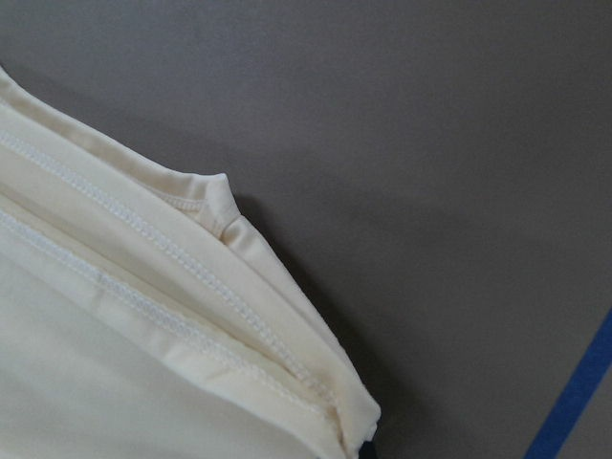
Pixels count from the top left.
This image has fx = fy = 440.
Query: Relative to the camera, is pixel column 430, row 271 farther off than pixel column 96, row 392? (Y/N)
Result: N.
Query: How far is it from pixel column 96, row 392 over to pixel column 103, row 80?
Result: My estimate is 152 mm.
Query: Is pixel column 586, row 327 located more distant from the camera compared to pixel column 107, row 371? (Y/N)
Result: N.
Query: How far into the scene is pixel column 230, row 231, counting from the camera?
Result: Somewhere near 202 mm.
